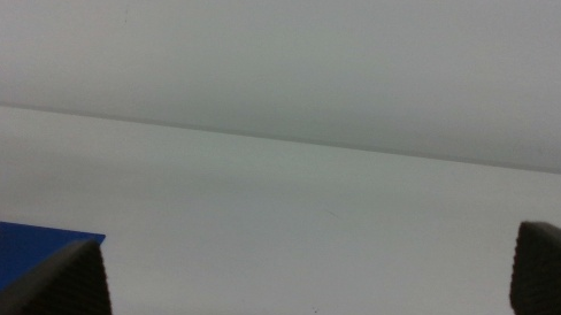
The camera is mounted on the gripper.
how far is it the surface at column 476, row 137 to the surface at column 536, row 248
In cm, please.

59.9

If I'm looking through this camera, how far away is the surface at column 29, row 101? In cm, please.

67.4

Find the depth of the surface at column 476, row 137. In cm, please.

67.6

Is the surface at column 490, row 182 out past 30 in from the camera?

No

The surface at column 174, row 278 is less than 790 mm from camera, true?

Yes

